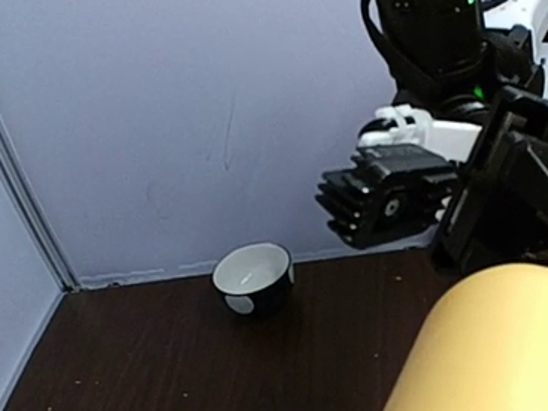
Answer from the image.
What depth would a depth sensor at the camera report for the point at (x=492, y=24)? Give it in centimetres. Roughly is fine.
The point at (x=492, y=24) sits 34cm from the camera.
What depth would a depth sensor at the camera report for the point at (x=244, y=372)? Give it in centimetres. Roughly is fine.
The point at (x=244, y=372) sits 61cm from the camera.
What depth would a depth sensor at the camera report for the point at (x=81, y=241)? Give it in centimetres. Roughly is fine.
The point at (x=81, y=241) sits 89cm from the camera.
